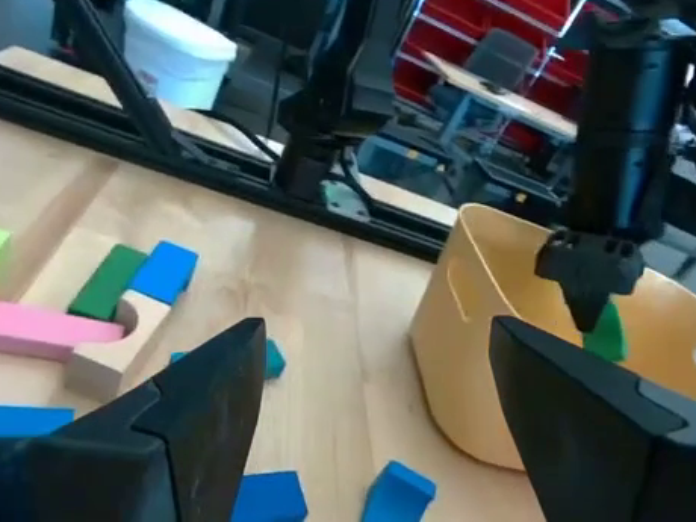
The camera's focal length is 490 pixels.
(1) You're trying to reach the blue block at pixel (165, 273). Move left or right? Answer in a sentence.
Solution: The blue block at pixel (165, 273) lies to the gripper's left.
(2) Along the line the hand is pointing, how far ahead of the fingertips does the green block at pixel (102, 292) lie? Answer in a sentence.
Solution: To be level with the green block at pixel (102, 292), the gripper must still advance 18.5 centimetres.
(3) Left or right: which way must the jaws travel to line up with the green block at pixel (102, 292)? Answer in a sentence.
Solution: Horizontally, the green block at pixel (102, 292) is offset from the gripper to the left.
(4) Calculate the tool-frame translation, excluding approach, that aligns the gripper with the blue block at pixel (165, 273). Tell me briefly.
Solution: You'd move 12.3 centimetres to the left and 7.5 centimetres down.
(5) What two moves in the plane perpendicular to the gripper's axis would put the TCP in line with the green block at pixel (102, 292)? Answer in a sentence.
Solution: Move the gripper 15.7 centimetres to the left and 7.9 centimetres down.
